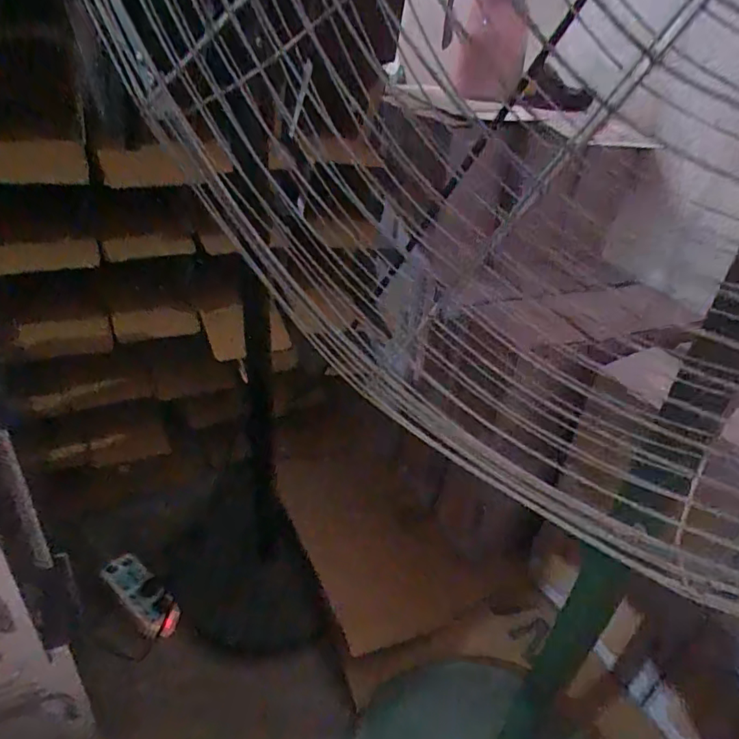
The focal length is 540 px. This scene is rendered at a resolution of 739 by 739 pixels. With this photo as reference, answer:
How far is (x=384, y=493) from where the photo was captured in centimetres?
122.1

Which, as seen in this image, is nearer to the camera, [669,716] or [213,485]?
[669,716]

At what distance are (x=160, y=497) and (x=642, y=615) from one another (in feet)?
3.322

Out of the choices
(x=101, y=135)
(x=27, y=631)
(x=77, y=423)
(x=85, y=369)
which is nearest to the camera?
(x=27, y=631)

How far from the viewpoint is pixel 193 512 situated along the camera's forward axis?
123.8cm

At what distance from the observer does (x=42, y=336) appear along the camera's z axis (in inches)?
38.37

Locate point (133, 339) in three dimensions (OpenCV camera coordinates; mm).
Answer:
(-465, -59, 1053)

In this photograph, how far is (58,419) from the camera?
3.665 ft

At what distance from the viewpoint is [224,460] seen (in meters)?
1.256

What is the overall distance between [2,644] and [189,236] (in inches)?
24.69

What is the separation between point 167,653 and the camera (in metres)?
0.932

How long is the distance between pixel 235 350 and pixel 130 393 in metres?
0.259

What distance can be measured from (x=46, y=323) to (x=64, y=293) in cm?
6.6

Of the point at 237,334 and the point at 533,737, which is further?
the point at 237,334

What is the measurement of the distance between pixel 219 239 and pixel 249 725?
0.798 meters

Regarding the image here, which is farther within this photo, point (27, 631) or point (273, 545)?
point (273, 545)

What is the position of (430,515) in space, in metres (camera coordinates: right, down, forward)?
(0.137, 0.327, 1.197)

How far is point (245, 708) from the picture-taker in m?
0.889

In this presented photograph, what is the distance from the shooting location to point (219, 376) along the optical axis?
3.742 ft

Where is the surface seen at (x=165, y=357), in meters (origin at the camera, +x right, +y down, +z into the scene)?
(-0.416, -0.024, 1.092)

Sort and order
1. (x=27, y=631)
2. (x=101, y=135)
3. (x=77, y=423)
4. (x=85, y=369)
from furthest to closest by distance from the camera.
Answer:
(x=77, y=423), (x=85, y=369), (x=101, y=135), (x=27, y=631)

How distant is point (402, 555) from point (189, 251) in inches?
30.26

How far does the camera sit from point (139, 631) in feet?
3.115
